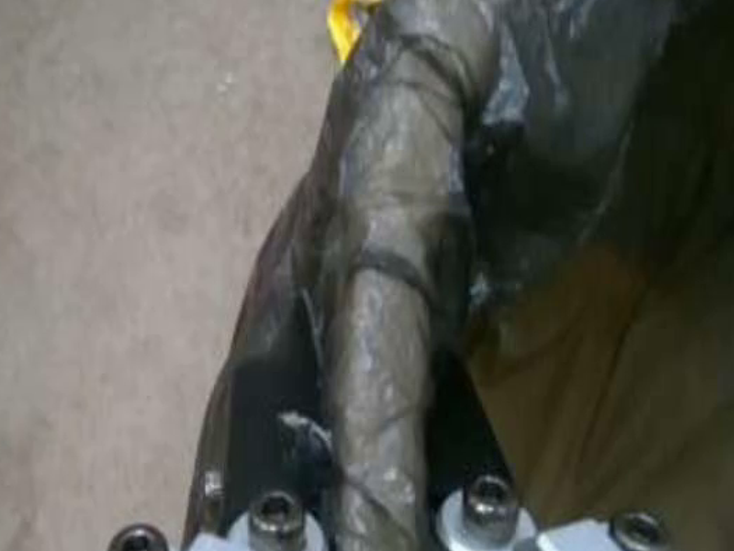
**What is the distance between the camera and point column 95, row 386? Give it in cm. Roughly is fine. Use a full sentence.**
Seen from the camera, point column 95, row 386 lies at a depth of 53 cm.

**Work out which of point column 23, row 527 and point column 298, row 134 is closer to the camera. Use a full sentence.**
Of point column 23, row 527 and point column 298, row 134, the one in front from the camera's view is point column 23, row 527.

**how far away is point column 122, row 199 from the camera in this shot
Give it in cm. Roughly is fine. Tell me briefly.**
The camera depth at point column 122, row 199 is 64 cm.

